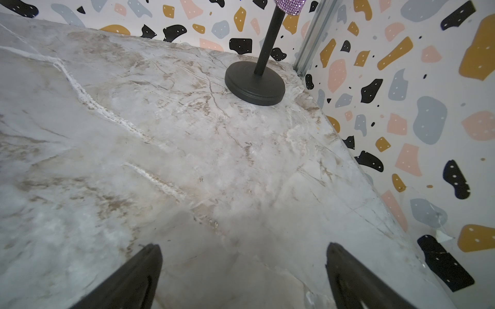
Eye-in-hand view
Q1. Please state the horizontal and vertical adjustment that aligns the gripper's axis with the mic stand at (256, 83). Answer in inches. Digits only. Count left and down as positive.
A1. -0.7, -2.2

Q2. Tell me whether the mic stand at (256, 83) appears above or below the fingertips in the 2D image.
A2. above

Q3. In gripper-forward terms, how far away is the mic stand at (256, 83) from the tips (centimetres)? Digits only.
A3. 25.3

